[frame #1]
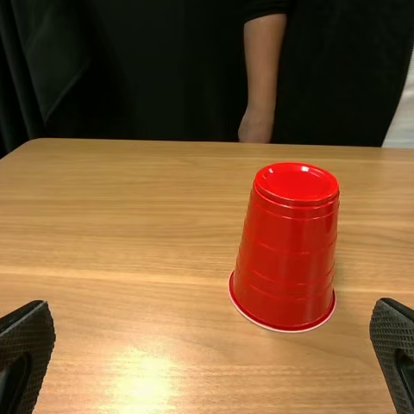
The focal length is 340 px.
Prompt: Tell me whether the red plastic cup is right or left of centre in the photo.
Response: right

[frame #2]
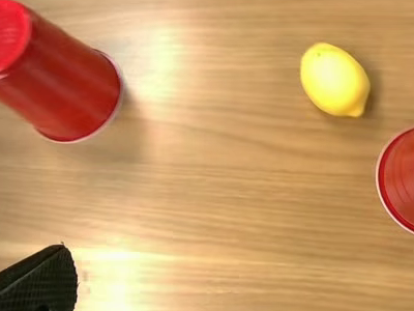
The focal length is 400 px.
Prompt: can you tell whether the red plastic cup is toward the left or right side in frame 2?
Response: left

